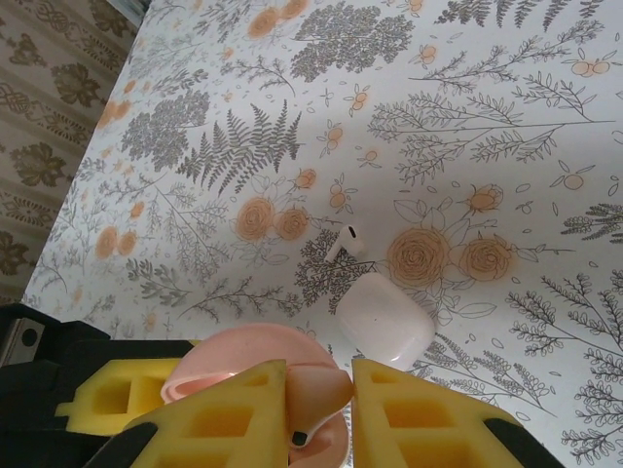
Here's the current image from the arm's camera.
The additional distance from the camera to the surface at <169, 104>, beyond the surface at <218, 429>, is 392 millimeters.
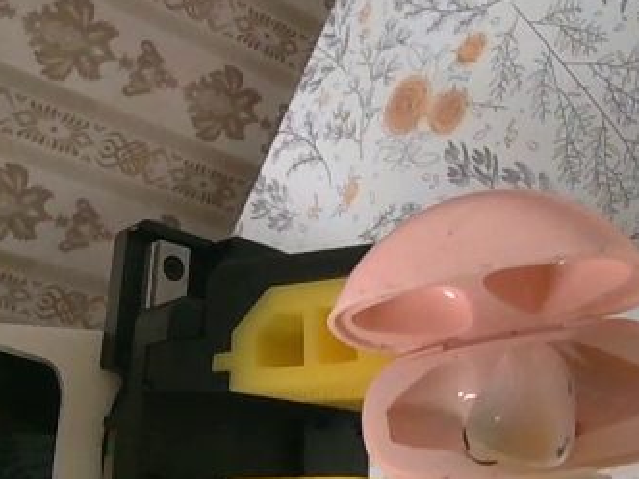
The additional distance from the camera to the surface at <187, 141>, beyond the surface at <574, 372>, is 534 millimeters.
